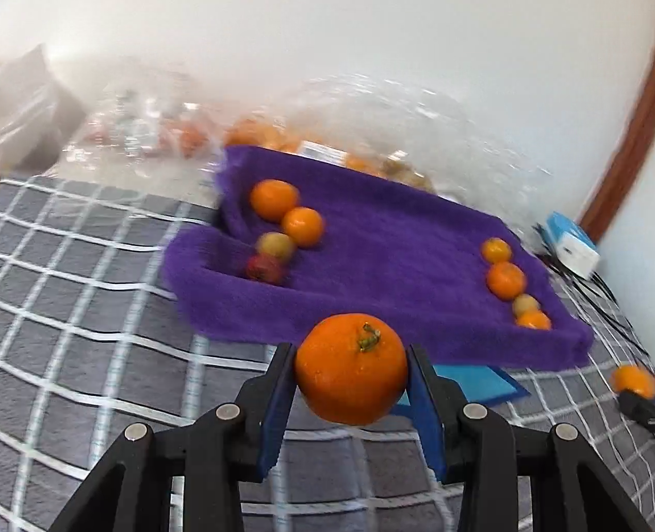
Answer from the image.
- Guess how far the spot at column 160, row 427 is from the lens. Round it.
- 5 inches
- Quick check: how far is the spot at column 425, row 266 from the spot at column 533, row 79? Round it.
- 17 inches
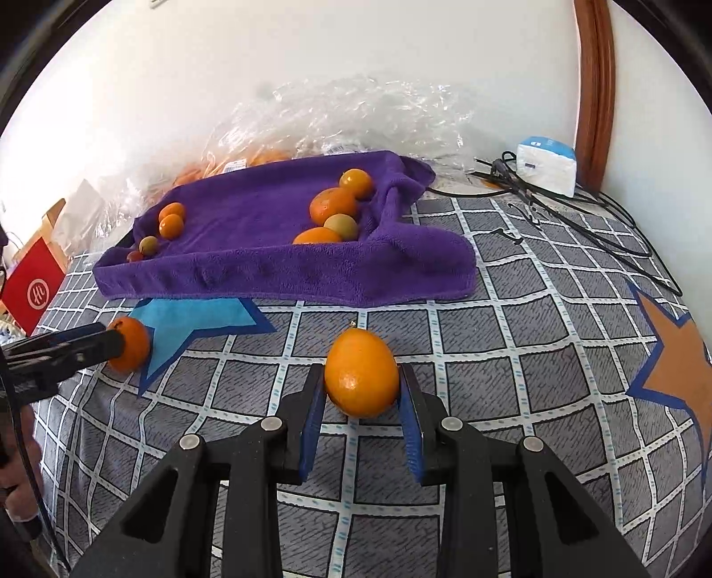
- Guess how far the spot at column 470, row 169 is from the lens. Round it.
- 13 inches
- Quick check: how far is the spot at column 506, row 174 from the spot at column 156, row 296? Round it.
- 16 inches
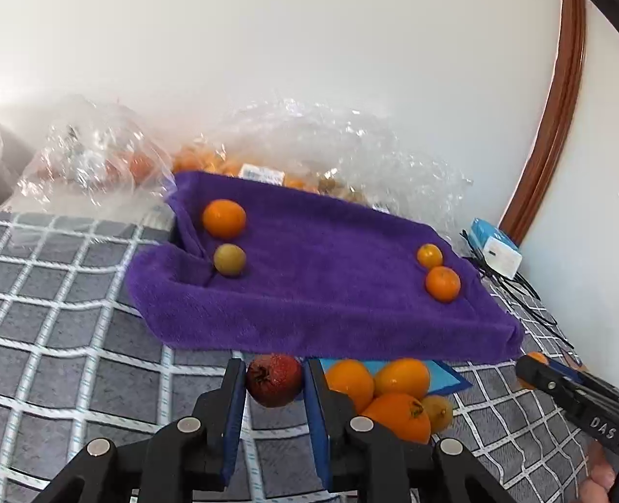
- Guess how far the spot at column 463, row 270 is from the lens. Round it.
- 13 inches
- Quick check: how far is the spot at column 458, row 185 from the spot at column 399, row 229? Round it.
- 7 inches
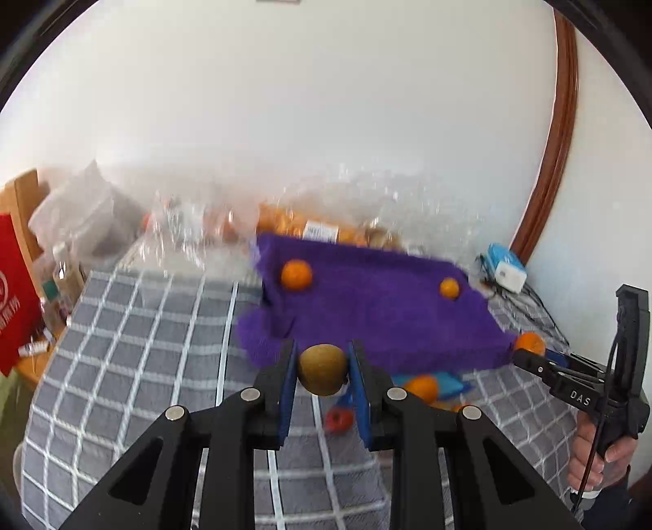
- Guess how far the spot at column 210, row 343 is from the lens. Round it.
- 9 inches
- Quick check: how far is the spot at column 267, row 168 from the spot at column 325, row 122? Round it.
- 6 inches
